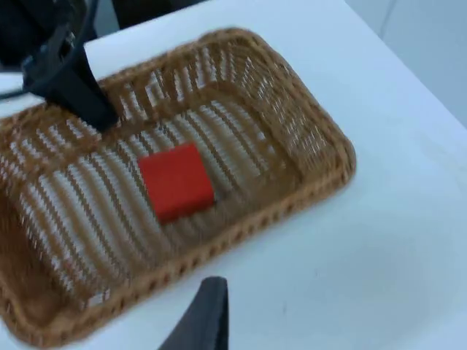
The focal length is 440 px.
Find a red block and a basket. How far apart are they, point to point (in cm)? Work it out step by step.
Red block: at (180, 191), depth ≈ 53.8 cm
Basket: at (86, 251), depth ≈ 55.7 cm
Offset in the image plane ≈ 14.0 cm
Depth offset = 55.7 − 53.8 = 1.9 cm
Total distance = √(offset in the image plane² + depth offset²) = √(14.0² + 1.9²) = 14.1 cm
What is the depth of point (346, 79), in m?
0.69
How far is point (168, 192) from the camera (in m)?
0.54
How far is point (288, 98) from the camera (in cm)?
54.8
